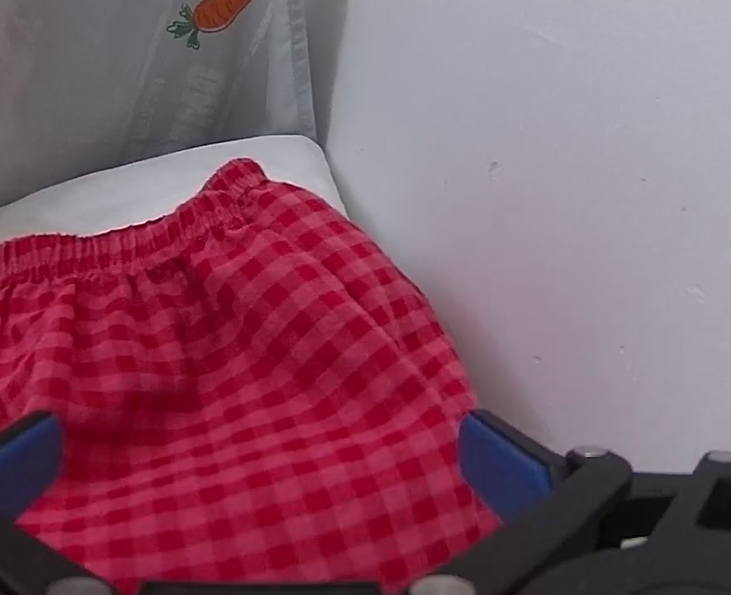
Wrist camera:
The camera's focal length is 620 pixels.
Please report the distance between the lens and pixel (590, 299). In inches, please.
9.7 in
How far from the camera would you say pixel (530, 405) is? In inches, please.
11.1 in
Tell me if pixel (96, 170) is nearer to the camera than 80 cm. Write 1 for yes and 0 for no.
1
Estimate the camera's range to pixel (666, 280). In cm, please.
21.3 cm
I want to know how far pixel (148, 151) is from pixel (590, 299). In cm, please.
29.2 cm
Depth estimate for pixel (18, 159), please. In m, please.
0.327 m
